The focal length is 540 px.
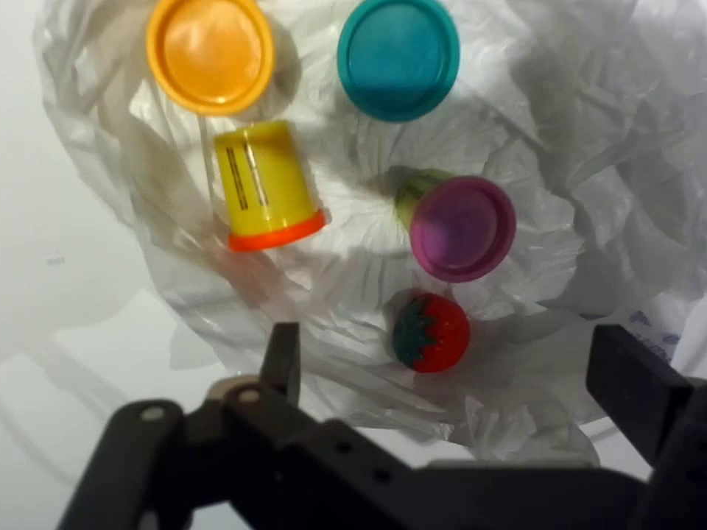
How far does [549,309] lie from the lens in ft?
1.066

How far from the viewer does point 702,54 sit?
244 millimetres

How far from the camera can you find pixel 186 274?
0.230 metres

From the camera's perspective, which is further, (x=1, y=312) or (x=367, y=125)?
(x=1, y=312)

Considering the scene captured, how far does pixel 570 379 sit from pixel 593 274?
6.4 cm

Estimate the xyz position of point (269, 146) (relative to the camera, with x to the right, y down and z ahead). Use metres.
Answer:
(-0.039, -0.055, 0.251)

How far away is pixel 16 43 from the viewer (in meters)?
0.258

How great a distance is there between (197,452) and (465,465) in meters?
0.053

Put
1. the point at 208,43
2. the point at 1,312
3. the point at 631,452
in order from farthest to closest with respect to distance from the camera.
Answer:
the point at 631,452 → the point at 1,312 → the point at 208,43

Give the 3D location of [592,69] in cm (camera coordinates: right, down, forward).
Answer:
(10.6, -8.7, 24.3)

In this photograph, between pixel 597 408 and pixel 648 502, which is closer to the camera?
pixel 648 502

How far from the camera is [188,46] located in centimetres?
21.8

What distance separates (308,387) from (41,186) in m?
0.181

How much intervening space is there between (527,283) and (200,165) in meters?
0.197

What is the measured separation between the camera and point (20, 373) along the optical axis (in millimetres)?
333

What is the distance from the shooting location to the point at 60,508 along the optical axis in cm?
38.1

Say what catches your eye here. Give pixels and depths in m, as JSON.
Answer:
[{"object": "yellow tub", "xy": [268, 181], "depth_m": 0.252}, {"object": "red strawberry toy", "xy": [434, 333], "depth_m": 0.296}]

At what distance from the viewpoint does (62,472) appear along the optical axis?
1.208 feet
